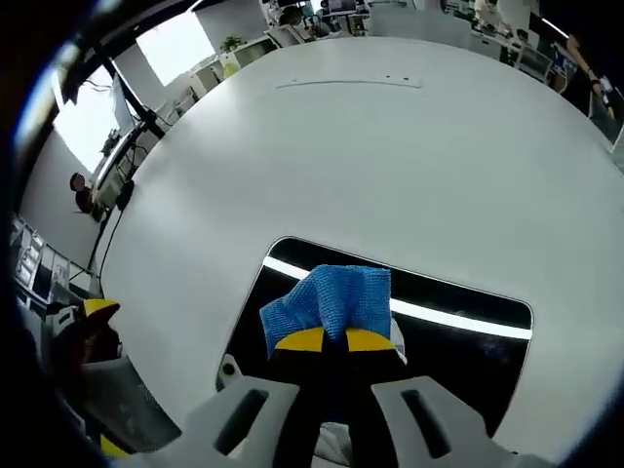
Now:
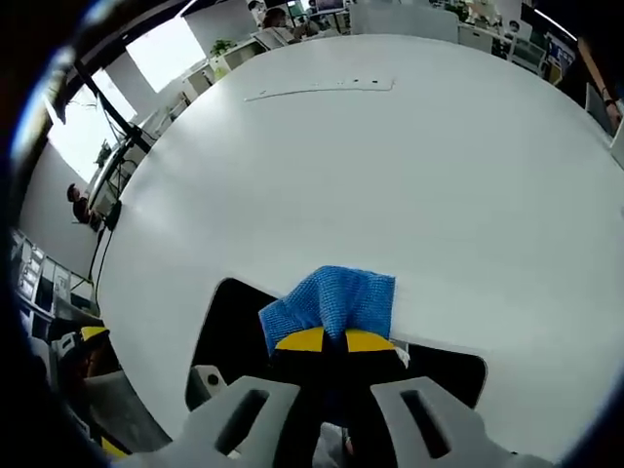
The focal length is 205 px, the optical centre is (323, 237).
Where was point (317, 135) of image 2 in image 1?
[354, 119]
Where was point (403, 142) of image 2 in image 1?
[433, 130]
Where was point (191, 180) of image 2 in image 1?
[218, 157]
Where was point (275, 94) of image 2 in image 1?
[301, 84]
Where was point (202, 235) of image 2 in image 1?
[238, 205]
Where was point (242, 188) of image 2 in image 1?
[283, 161]
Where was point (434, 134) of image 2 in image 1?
[457, 126]
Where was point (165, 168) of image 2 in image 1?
[182, 150]
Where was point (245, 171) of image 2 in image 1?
[284, 146]
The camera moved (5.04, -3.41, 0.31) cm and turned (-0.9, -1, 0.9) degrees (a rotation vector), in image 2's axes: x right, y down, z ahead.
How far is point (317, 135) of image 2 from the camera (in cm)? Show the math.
In image 1: (354, 119)
Lens distortion: too large to triangulate
Depth by eye ≈ 23.0 cm
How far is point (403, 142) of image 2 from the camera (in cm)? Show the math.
In image 1: (433, 130)
Lens distortion: too large to triangulate
Depth by eye ≈ 19.4 cm
